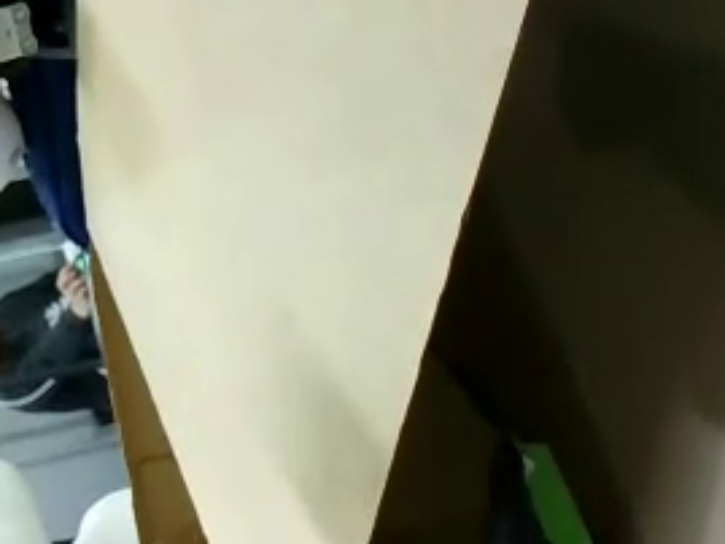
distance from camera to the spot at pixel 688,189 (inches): 6.9
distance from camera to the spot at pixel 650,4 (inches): 6.8
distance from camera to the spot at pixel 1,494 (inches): 33.3
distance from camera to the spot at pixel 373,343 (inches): 5.5
